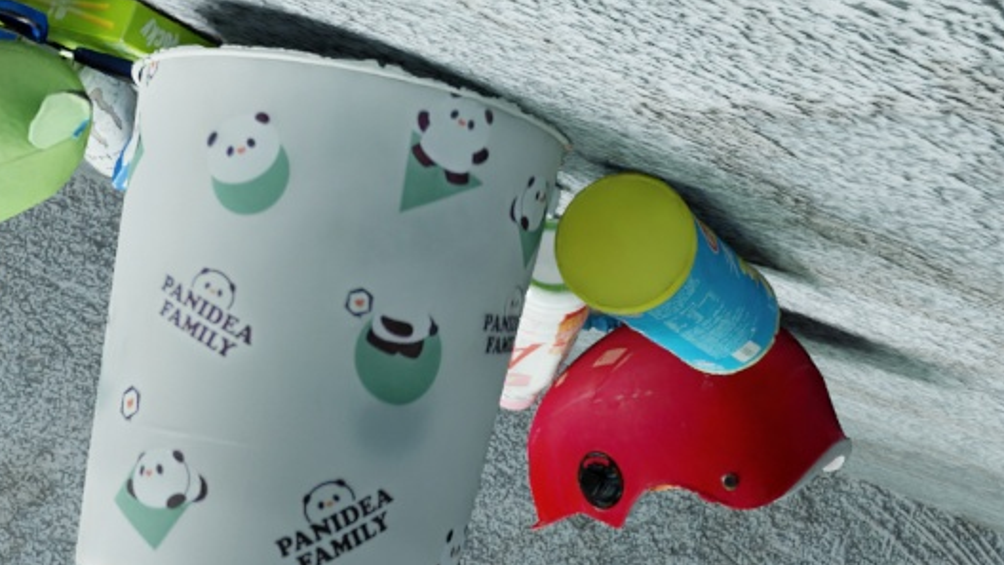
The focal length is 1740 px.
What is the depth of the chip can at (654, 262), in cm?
94.7
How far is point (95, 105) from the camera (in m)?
1.134
